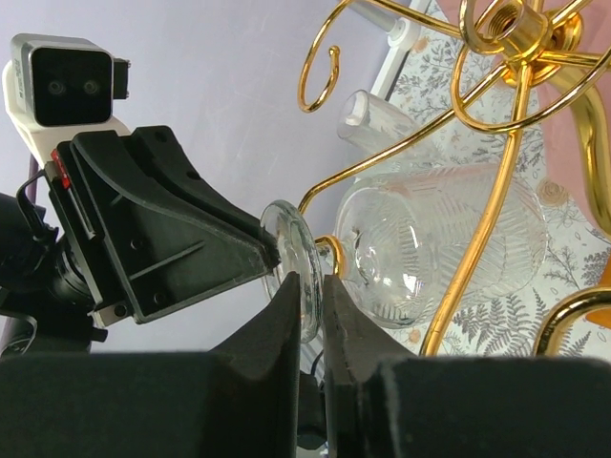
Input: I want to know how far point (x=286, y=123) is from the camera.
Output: 73.7 cm
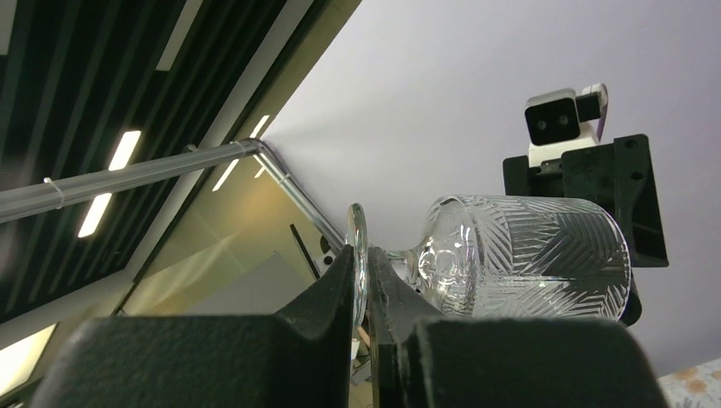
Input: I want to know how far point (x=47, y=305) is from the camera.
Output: 347.7 cm
